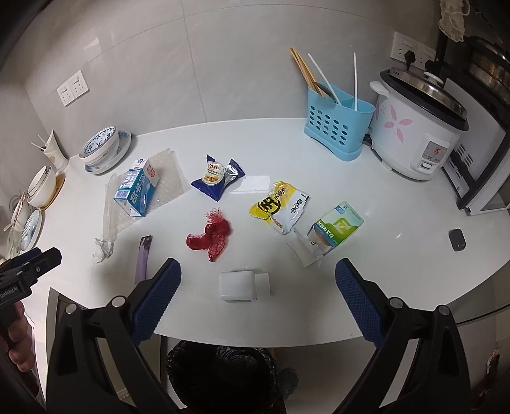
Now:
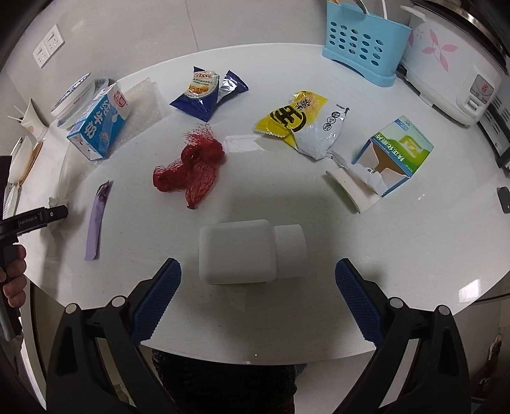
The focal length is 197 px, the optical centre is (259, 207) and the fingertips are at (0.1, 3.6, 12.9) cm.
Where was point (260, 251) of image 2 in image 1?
[247, 286]
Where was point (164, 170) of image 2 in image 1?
[193, 236]
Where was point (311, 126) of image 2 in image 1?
[284, 209]
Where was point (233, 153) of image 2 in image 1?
[235, 229]
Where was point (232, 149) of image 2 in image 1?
[235, 226]
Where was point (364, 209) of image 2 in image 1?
[307, 265]
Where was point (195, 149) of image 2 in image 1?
[212, 226]
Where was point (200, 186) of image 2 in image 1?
[216, 248]
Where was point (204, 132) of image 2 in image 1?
[218, 214]
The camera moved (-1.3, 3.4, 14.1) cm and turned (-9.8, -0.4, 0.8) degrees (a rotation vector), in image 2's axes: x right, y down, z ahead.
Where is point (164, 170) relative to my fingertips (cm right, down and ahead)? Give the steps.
Same point in image 1: (193, 236)
Lens distortion: too large to triangulate
Depth by eye ≈ 17.9 cm
Right of the camera ≈ -9.6 cm
Down from the camera ≈ -3.8 cm
From the fingertips = (right, down, depth) - fingertips = (-9.6, -3.8, 17.9) - (0.1, 3.6, 12.9) = (-9.7, -7.4, 5.0) cm
If I closed now, would that point be between the fingertips? no
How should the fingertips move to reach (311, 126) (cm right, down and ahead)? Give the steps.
Same point in image 1: (284, 209)
Lens distortion: too large to triangulate
Depth by eye ≈ 19.5 cm
Right of the camera ≈ 5.6 cm
Down from the camera ≈ -8.8 cm
From the fingertips = (right, down, depth) - fingertips = (5.6, -8.8, 19.5) - (0.1, 3.6, 12.9) = (5.5, -12.4, 6.6) cm
If I closed now, would that point be between the fingertips? no
